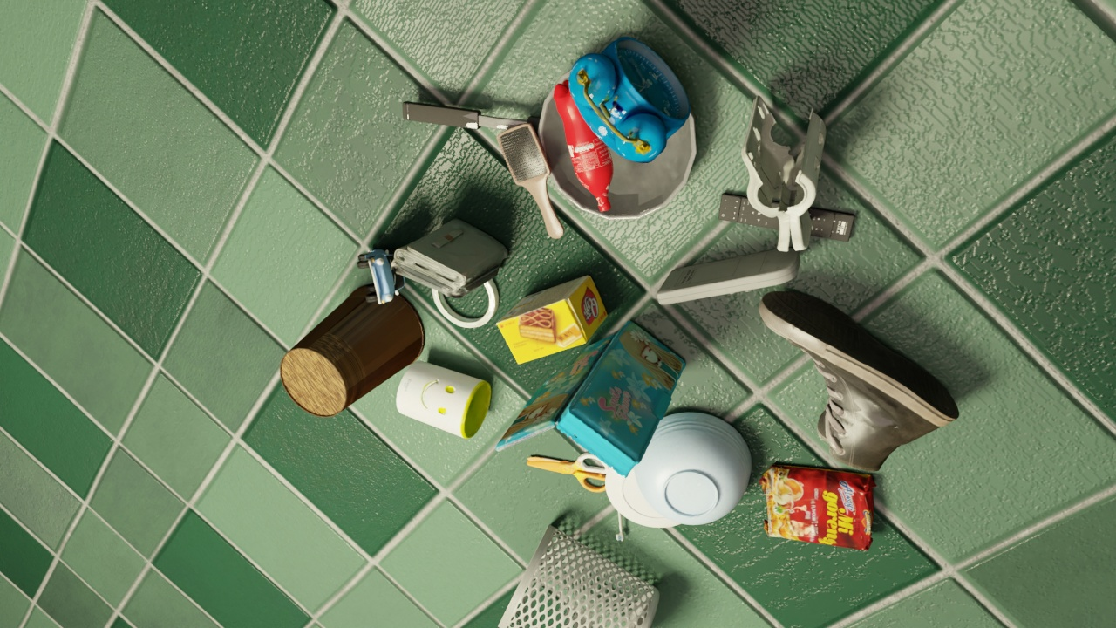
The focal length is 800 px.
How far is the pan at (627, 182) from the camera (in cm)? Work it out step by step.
Opposite edges: (403, 115), (695, 158)
Actual size parallel to the image plane ≈ 33.3 cm
Apparent size = √((695 - 403)² + (158 - 115)²) = 295 px
Distance = focal length × actual size / apparent size = 800 × 33.3 / 295 = 90.3 cm
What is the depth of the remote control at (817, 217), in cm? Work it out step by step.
Opposite edges: (719, 205), (854, 228)
Actual size parallel to the image plane ≈ 14.7 cm
Apparent size = √((854 - 719)² + (228 - 205)²) = 137 px
Distance = focal length × actual size / apparent size = 800 × 14.7 / 137 = 85.8 cm
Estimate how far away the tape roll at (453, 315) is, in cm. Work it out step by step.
Opposite edges: (433, 300), (499, 300)
Actual size parallel to the image plane ≈ 8.8 cm
Apparent size = 499 - 433 = 66 px
Distance = focal length × actual size / apparent size = 800 × 8.8 / 66 = 106.7 cm
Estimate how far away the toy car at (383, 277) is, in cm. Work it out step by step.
Opposite edges: (374, 249), (389, 302)
Actual size parallel to the image plane ≈ 7.1 cm
Apparent size = √((389 - 374)² + (302 - 249)²) = 55 px
Distance = focal length × actual size / apparent size = 800 × 7.1 / 55 = 103.3 cm
